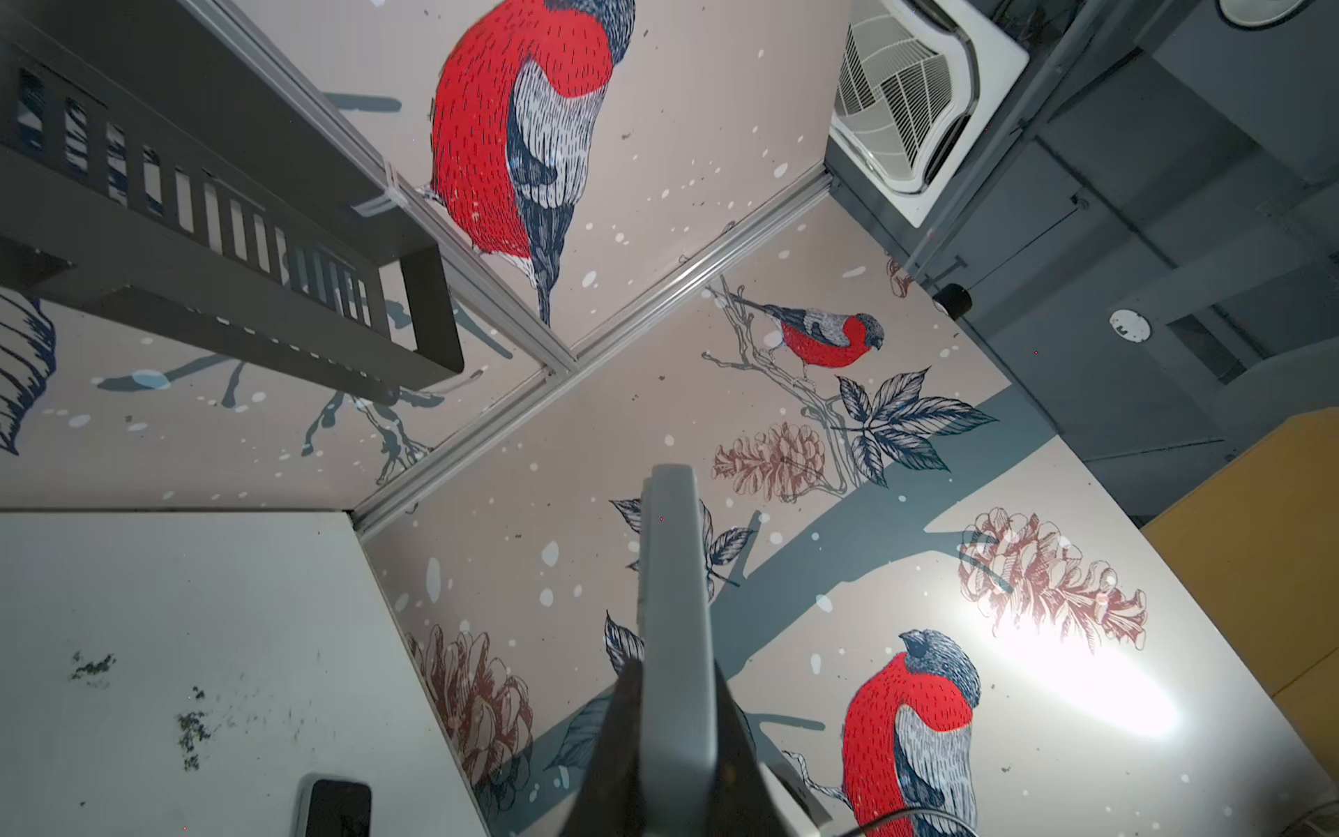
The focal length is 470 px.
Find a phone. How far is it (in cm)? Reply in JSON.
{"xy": [337, 800], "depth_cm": 47.9}
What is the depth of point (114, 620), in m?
0.413
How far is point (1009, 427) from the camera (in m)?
0.665
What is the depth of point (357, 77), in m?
0.327
